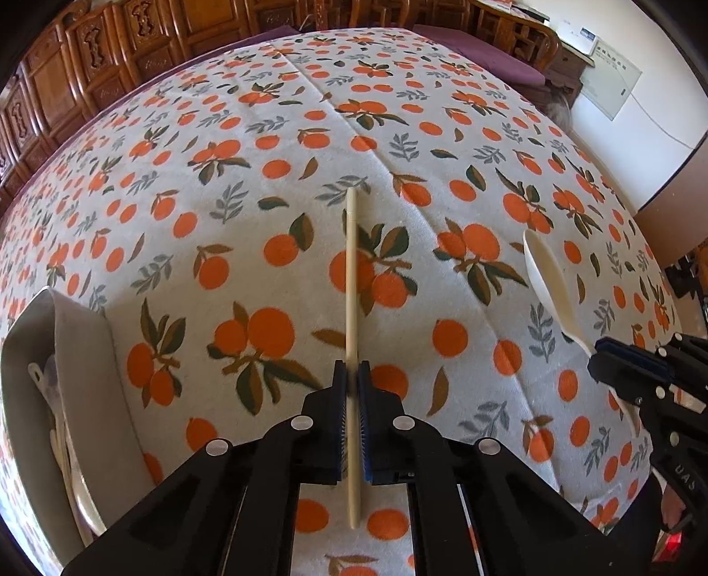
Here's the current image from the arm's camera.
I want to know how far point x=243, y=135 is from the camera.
20.0 cm.
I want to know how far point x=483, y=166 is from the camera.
19.3 cm.
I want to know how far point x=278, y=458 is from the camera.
5.9 cm.
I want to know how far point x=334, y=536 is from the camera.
9.5 cm.
